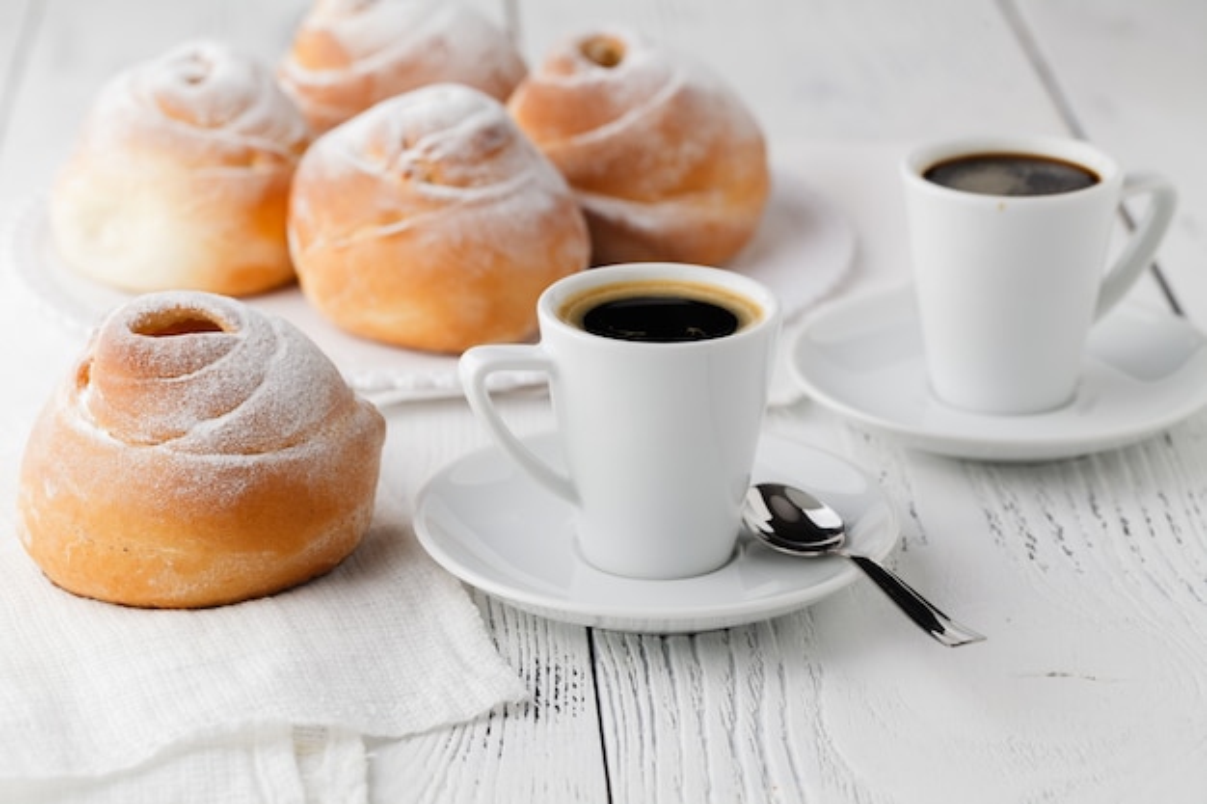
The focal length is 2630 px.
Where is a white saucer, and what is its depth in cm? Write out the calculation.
Position in the image: (577, 592)
Endpoints: (419, 538), (889, 550)
Size in the image = sqrt((889 - 419)^2 + (550 - 538)^2) = 470 px
Physical size ≈ 12.2 cm
Depth = focal length * physical size / size in the image = 2630 * 12.2 / 470 = 68.3 cm
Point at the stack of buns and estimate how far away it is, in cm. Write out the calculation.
Position in the image: (403, 162)
Endpoints: (56, 186), (762, 157)
Size in the image = sqrt((762 - 56)^2 + (186 - 157)^2) = 707 px
Physical size ≈ 23.3 cm
Depth = focal length * physical size / size in the image = 2630 * 23.3 / 707 = 86.7 cm
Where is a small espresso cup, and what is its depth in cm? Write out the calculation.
Position in the image: (646, 409)
Endpoints: (639, 267), (650, 575)
Size in the image = sqrt((650 - 639)^2 + (575 - 267)^2) = 308 px
Physical size ≈ 7.9 cm
Depth = focal length * physical size / size in the image = 2630 * 7.9 / 308 = 67.5 cm
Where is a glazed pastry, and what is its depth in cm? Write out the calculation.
Position in the image: (199, 457)
Endpoints: (18, 500), (380, 419)
Size in the image = sqrt((380 - 18)^2 + (500 - 419)^2) = 371 px
Physical size ≈ 9.4 cm
Depth = focal length * physical size / size in the image = 2630 * 9.4 / 371 = 66.6 cm
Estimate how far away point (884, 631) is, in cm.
67.5
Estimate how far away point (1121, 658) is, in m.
0.663
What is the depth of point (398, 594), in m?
0.684
